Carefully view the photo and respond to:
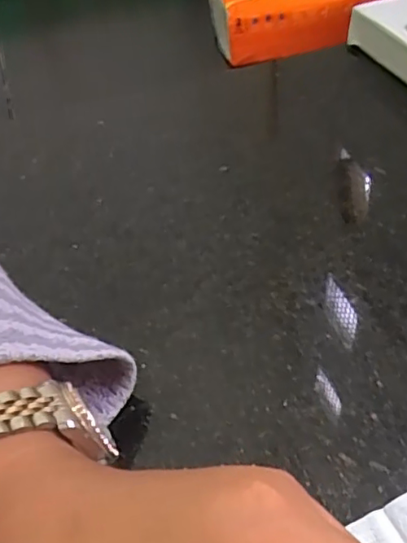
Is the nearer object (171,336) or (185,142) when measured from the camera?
(171,336)

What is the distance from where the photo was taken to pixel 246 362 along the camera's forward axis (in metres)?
0.244

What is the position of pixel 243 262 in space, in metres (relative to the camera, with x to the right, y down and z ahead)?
(0.021, -0.004, 0.290)

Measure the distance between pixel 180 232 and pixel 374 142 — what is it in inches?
5.49

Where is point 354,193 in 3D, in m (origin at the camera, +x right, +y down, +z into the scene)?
(0.085, -0.043, 0.314)

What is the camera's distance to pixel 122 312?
0.274 metres

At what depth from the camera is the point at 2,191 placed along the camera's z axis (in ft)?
1.158

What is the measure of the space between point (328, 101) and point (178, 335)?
0.731 ft

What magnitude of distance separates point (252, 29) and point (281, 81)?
0.169 meters

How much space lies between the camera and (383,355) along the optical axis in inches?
9.39

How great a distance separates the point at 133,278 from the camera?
0.947 feet

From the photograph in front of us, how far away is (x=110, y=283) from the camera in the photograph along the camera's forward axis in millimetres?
290

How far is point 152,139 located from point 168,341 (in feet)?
0.563

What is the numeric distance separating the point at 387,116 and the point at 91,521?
33.1 centimetres

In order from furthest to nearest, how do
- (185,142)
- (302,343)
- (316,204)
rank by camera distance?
(185,142), (316,204), (302,343)

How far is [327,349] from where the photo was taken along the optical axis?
0.803 feet

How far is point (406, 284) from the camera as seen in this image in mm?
262

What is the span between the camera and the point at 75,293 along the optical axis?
0.288 m

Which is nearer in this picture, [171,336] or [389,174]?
[171,336]

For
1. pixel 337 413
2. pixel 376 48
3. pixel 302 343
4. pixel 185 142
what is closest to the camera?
pixel 337 413

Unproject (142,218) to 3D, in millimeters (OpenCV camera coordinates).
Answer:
(-34, -29, 323)

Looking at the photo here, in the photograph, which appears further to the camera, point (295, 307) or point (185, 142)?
point (185, 142)

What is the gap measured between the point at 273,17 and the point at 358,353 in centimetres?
41.5
